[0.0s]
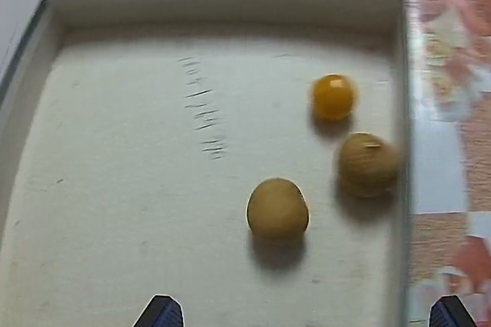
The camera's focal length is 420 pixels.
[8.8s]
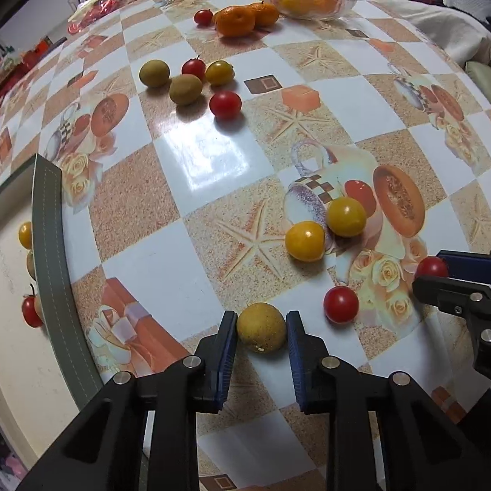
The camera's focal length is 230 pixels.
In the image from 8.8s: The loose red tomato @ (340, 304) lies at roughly 5 in from the camera.
